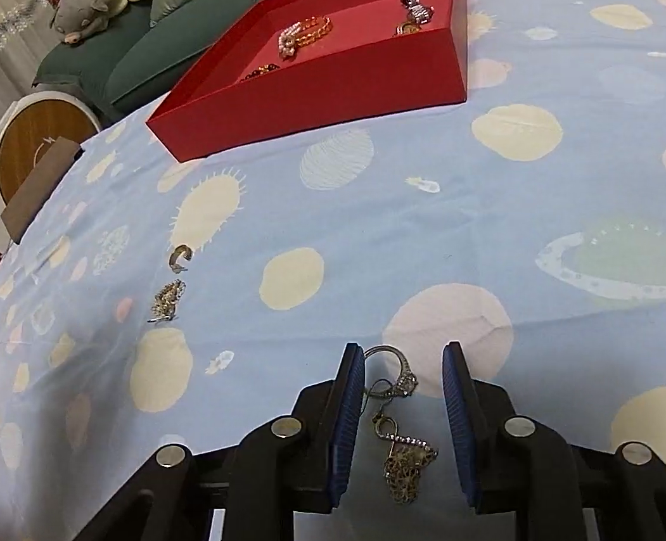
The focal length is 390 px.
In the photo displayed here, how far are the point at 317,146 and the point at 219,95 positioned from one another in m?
0.079

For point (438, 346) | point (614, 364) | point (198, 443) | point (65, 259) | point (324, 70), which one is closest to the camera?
point (614, 364)

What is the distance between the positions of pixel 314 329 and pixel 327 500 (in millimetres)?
98

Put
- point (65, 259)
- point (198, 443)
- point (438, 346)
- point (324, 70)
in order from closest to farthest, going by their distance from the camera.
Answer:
point (438, 346) < point (198, 443) < point (324, 70) < point (65, 259)

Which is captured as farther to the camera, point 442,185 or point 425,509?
point 442,185

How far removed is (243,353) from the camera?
17.3 cm

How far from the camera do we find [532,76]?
18.8cm

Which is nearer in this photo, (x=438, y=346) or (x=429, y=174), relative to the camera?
(x=438, y=346)

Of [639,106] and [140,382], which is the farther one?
[140,382]

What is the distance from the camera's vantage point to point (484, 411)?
0.085 m

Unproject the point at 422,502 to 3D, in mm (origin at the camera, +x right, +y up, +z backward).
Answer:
(26, -76, -108)

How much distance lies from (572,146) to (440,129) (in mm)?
72

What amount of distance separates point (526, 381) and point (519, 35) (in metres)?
0.237

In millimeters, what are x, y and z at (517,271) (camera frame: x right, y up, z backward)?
(69, -1, -135)

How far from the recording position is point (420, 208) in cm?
17.1

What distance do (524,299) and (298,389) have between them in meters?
0.094

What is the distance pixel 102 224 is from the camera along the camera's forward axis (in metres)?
0.332

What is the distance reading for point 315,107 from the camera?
9.04 inches

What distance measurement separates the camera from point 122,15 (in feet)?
3.703

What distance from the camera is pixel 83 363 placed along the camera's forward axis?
23.3 cm

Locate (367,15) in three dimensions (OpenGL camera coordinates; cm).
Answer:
(2.5, 25.8, -33.5)

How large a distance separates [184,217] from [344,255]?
0.462 feet

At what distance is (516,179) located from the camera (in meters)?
0.156
